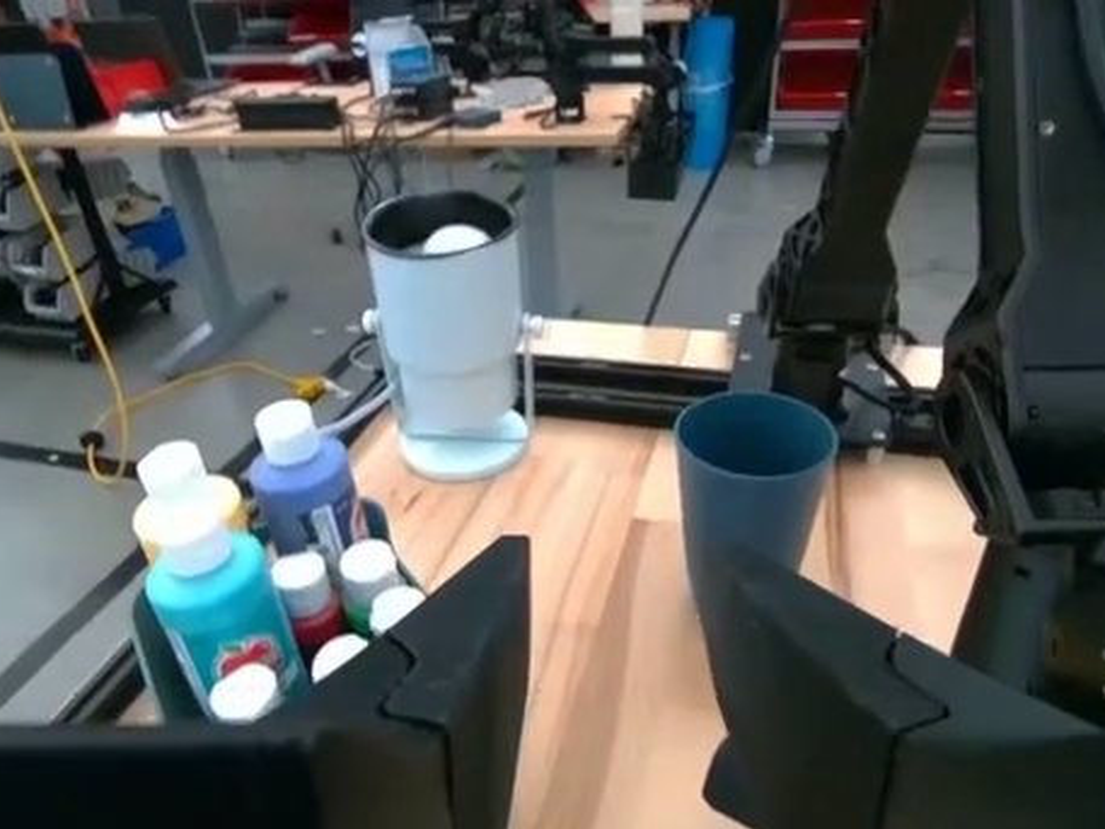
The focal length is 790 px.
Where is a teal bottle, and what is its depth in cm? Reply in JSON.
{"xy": [211, 595], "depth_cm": 32.6}
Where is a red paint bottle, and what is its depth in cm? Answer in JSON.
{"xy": [303, 581], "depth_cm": 38.4}
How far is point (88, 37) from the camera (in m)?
2.227
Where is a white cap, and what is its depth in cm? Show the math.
Pixel: (286, 424)
Edges: (277, 402), (297, 461)
Span in the image = √((297 − 277)² + (461 − 402)²) = 62 px
Real span ≈ 3.1 cm
Depth = focal length × real span ÷ span in the image = 790 × 3.1 ÷ 62 = 39.5 cm
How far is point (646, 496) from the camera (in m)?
0.582
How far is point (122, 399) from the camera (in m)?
2.444
